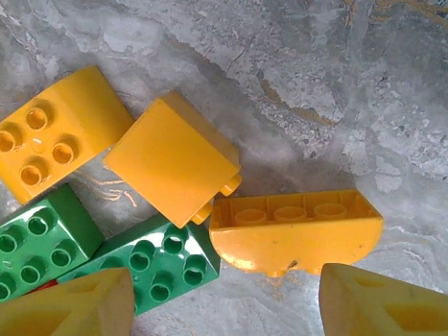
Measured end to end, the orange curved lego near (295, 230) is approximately 63 millimetres.
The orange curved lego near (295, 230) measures 31 millimetres across.
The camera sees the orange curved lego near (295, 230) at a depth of 136 millimetres.
